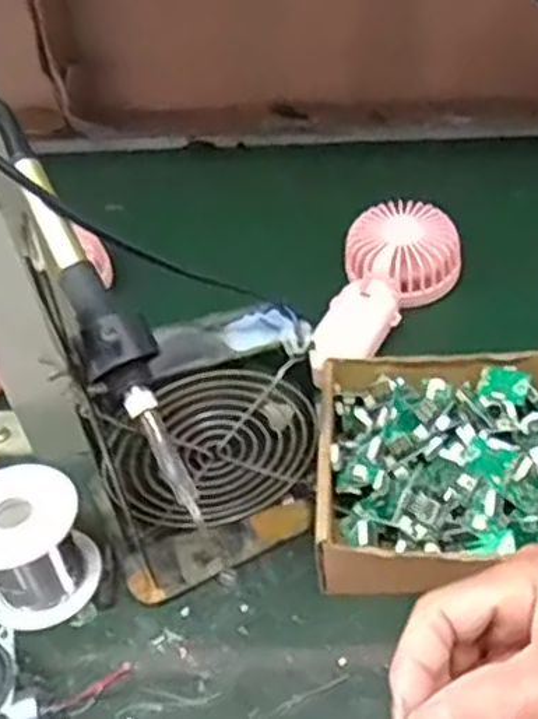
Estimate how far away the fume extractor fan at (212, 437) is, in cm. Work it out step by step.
Opposite edges: (200, 317), (200, 584)
Real size ≈ 14.8 cm
Size in pixels = 584 - 317 = 267 px
Focal length ≈ 850 px
Depth = focal length * real size / size in pixels = 850 * 14.8 / 267 = 47.1 cm
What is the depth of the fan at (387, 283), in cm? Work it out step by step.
Opposite edges: (309, 363), (460, 235)
Real size ≈ 15.0 cm
Size in pixels = sqrt((460 - 309)^2 + (363 - 235)^2) = 198 px
Depth = focal length * real size / size in pixels = 850 * 15.0 / 198 = 64.4 cm
